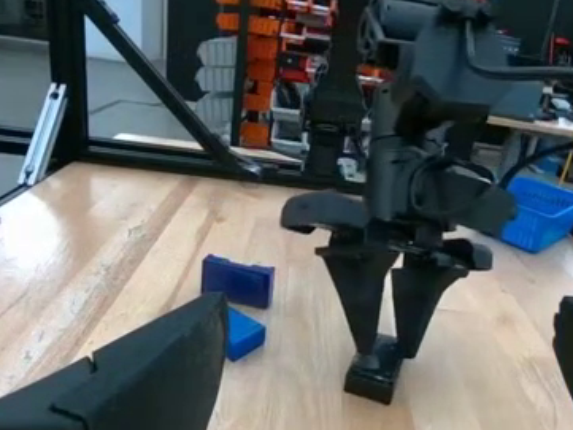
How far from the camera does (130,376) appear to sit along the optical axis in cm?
7.0

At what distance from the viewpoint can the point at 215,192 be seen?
70.5 centimetres

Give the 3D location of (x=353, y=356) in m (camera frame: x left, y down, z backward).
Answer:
(-0.052, 0.110, -0.395)

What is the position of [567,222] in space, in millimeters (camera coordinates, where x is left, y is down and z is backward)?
(-368, 10, -637)

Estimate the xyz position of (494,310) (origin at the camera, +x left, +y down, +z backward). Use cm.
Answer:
(-20.2, 9.2, -47.7)

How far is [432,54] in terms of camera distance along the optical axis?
304mm

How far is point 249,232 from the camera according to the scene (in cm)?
59.9

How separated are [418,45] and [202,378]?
0.268 m

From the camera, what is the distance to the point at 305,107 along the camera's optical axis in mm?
729

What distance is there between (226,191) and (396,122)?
0.402 m

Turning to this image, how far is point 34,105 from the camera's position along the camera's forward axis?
320.3 centimetres

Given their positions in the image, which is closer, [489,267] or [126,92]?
[489,267]

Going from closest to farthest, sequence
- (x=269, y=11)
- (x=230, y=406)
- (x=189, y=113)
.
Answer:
(x=230, y=406) < (x=189, y=113) < (x=269, y=11)

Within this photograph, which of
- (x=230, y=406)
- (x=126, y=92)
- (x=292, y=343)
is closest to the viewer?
(x=230, y=406)

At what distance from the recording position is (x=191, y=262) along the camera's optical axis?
0.516m

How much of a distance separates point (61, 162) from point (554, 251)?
2.235ft

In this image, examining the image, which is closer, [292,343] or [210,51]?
[292,343]

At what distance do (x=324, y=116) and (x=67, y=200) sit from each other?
1.130 feet

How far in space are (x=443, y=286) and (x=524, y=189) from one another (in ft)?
1.326

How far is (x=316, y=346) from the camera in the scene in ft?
1.321

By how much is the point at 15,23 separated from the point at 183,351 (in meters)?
5.432

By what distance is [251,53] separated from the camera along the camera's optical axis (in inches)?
100.68

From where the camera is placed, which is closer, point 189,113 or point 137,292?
point 137,292
